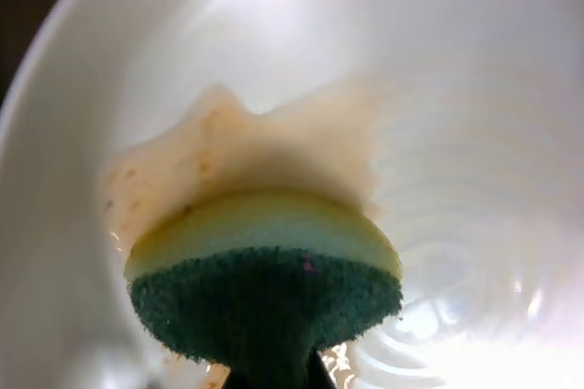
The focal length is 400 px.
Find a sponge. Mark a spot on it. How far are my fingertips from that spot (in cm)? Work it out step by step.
Where the fingertips would meet: at (278, 358), depth ~ 9.5 cm
Sponge: at (263, 274), depth ~ 7.1 cm
Forward = object depth - fingertip depth = 7.1 - 9.5 = -2.4 cm
Right of the fingertips ~ -0.2 cm
Down from the fingertips ~ -2.4 cm
Distance = sqrt(forward**2 + right**2 + down**2) = sqrt((-2.4)**2 + (-0.2)**2 + (-2.4)**2) = 3.4 cm
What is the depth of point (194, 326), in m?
0.08
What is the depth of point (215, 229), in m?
0.08
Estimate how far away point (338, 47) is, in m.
0.08
